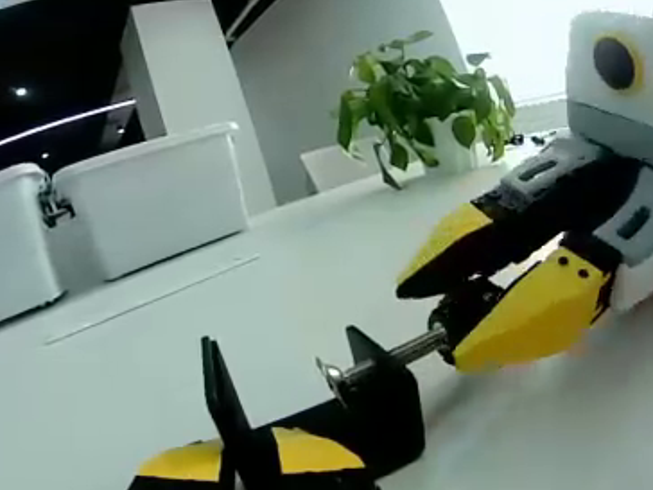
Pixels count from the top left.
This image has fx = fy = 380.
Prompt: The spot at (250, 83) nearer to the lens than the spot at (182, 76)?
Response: no

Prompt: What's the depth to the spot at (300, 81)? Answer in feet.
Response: It's about 12 ft away.

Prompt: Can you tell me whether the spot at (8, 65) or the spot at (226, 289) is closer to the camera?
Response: The nearer one is the spot at (226, 289).

